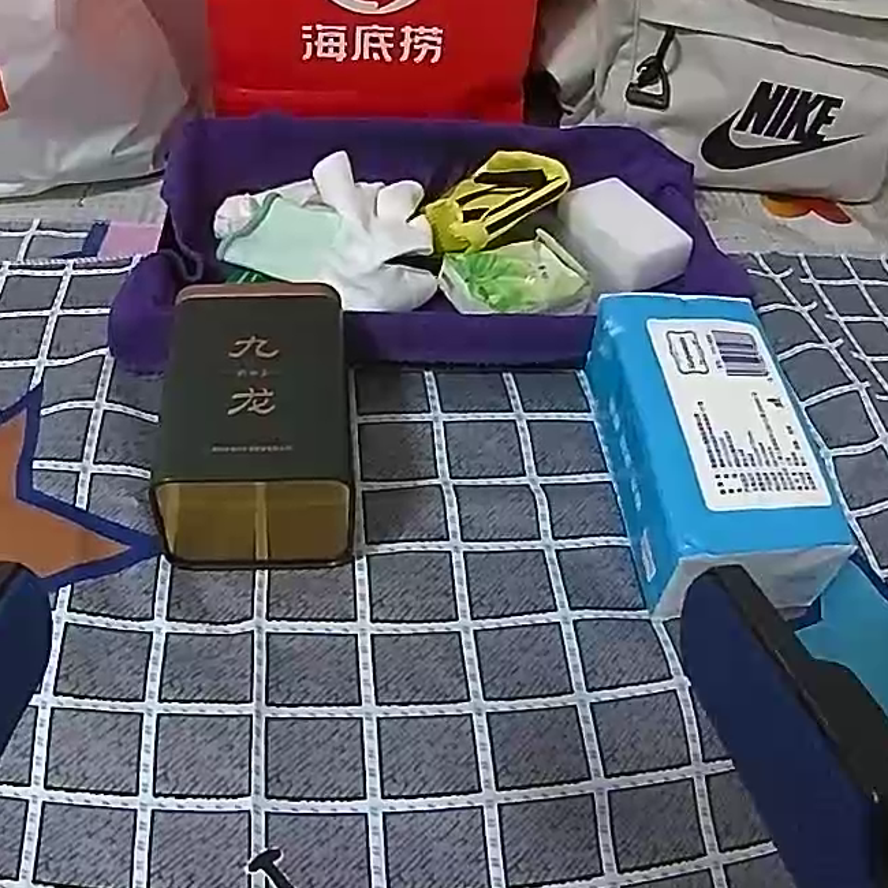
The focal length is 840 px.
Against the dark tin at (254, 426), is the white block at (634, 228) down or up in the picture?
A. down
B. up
B.

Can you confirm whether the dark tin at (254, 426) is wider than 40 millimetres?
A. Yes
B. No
A.

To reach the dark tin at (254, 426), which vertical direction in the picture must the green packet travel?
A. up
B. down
B.

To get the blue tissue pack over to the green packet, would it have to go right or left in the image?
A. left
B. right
A.

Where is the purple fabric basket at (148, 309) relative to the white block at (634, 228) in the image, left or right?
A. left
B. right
A.

